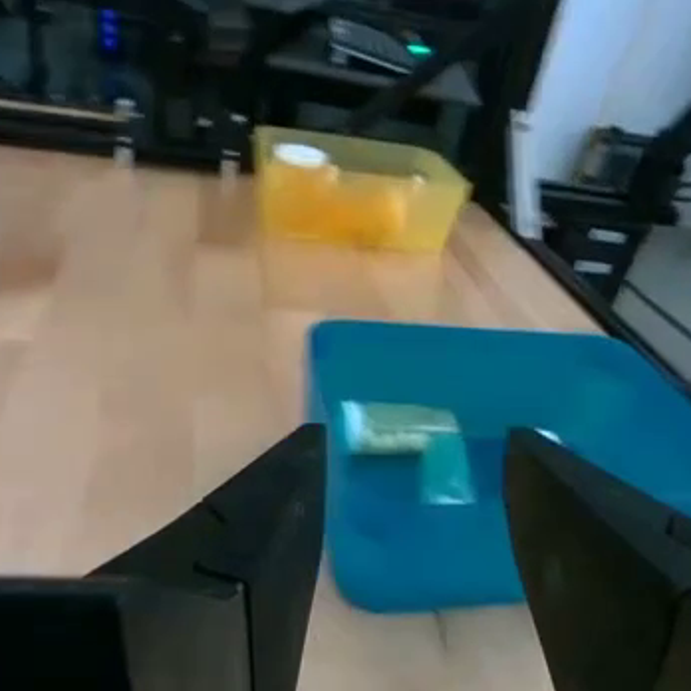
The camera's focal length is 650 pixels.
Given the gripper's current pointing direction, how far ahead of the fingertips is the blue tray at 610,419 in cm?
roughly 22.7 cm
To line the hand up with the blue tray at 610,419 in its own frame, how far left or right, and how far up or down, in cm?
right by 13.1 cm, then down by 10.8 cm
